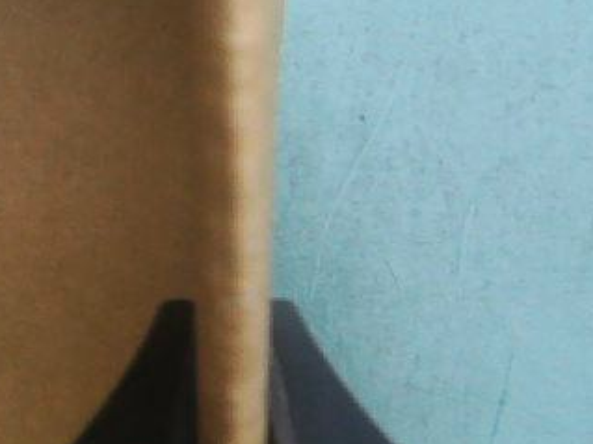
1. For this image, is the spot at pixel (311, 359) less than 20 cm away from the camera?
yes
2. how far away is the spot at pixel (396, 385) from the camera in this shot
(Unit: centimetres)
32.3 cm or so.
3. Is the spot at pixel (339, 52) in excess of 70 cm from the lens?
no
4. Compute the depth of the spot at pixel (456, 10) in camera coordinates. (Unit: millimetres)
Roughly 337 mm from the viewpoint.
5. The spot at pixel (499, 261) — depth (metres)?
Depth: 0.330 m.
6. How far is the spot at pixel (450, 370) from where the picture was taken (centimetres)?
32.5 cm or so.
